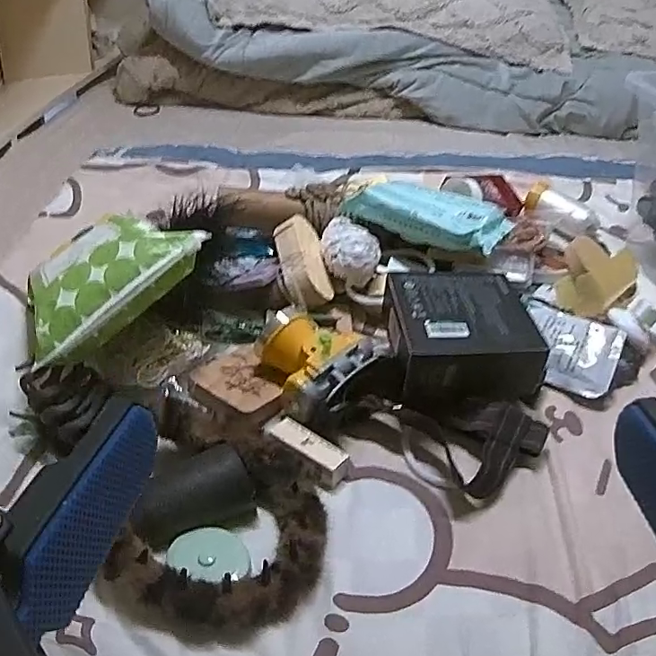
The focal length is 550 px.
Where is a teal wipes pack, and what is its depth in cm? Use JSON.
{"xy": [428, 217], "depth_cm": 47.3}
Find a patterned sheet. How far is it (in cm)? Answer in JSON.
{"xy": [532, 626], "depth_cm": 24.1}
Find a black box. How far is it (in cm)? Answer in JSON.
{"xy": [463, 335], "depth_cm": 36.4}
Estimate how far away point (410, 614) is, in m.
0.251
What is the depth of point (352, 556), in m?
0.283
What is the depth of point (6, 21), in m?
0.927
